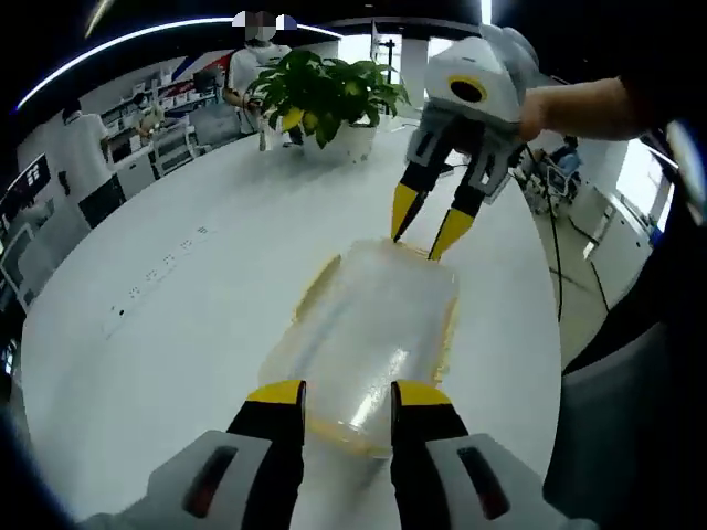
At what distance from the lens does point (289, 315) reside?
10.02 inches

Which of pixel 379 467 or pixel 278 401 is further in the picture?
pixel 379 467

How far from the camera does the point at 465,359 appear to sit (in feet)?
0.707

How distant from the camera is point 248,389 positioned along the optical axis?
19.2 cm

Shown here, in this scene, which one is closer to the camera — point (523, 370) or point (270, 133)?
point (523, 370)

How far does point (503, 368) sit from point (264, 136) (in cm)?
85.4

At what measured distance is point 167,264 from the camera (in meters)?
0.309

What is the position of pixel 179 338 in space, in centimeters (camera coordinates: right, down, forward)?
(-21.0, 8.1, 22.1)

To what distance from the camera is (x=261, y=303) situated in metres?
0.265

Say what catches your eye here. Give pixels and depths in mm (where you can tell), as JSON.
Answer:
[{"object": "person", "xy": [260, 66]}, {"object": "clear plastic container", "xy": [370, 326]}, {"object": "potted plant", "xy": [320, 95], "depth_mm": 408}, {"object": "white table", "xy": [166, 331], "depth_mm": 224}]

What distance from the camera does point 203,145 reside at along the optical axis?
4.657 feet

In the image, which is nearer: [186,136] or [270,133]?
[270,133]

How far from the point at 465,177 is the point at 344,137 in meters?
0.444

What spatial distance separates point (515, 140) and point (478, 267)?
0.712 feet

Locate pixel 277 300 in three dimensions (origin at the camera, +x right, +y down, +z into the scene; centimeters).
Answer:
(-8.8, 3.4, 26.8)

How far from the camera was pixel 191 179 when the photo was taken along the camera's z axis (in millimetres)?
577

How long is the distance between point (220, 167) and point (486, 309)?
80.1 cm

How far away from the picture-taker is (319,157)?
0.570 metres
